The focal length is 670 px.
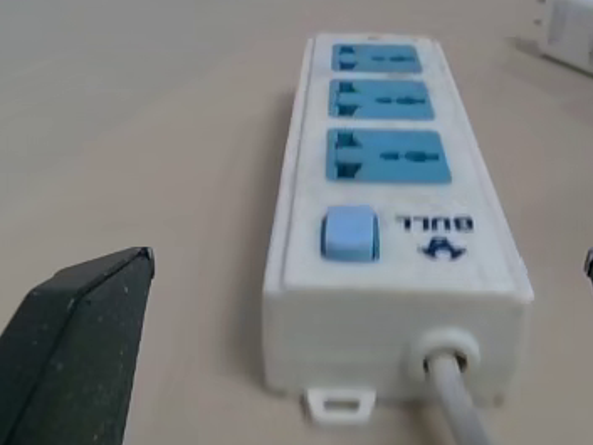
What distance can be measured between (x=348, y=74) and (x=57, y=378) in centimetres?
18.4

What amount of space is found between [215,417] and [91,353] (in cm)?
8.0

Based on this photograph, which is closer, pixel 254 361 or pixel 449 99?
pixel 254 361

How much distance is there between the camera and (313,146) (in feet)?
0.61

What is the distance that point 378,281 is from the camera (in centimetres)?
13.7

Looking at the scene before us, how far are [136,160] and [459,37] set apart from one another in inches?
8.16

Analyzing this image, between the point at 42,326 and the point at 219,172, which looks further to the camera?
the point at 219,172

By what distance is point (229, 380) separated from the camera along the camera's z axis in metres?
0.16

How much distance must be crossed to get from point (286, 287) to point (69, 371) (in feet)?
0.23

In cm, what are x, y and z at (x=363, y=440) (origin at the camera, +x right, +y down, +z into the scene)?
(1.5, 4.8, 14.5)

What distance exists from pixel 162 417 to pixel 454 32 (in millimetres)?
297

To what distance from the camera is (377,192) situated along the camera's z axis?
6.52 inches

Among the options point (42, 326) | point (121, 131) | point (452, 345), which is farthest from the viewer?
point (121, 131)

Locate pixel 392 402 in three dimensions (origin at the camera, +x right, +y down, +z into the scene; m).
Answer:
(0.022, 0.042, 0.153)

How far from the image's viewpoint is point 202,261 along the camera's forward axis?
0.20m

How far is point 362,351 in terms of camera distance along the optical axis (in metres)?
0.14

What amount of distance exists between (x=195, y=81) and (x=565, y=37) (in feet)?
0.60

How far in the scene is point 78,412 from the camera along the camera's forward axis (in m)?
0.07

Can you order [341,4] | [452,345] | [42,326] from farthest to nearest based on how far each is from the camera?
[341,4] > [452,345] > [42,326]

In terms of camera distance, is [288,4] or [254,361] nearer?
[254,361]

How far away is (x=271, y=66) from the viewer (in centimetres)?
33.6

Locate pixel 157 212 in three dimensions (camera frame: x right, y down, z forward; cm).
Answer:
(-4.7, -0.3, 22.4)

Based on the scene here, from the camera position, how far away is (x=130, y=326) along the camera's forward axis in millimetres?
94
